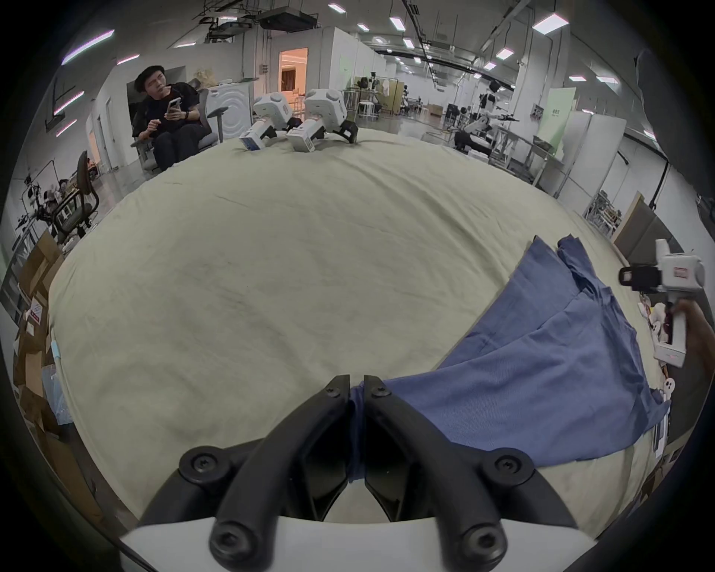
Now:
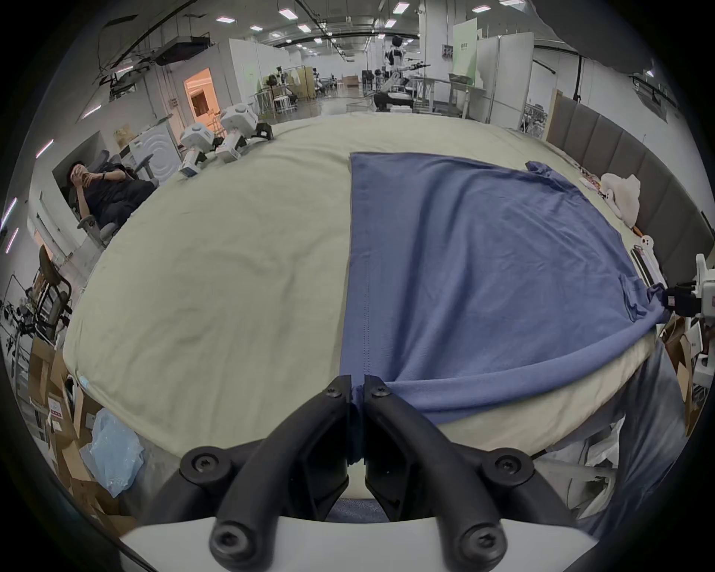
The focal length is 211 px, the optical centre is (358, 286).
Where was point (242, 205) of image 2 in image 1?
[299, 225]
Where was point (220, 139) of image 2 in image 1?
[298, 120]
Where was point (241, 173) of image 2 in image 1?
[310, 172]
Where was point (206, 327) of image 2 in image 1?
[204, 418]
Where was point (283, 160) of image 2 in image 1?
[364, 178]
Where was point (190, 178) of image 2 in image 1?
[249, 151]
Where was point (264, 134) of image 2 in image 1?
[347, 134]
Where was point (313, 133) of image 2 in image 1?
[401, 156]
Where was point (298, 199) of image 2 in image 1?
[379, 254]
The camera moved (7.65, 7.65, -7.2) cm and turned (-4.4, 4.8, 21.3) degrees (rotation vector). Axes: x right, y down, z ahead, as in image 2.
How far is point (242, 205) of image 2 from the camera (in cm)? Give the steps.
In image 1: (299, 225)
Lens distortion: too large to triangulate
Estimated depth ≈ 29.9 cm
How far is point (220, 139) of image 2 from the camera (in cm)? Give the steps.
In image 1: (298, 120)
Lens distortion: too large to triangulate
Estimated depth ≈ 54.1 cm
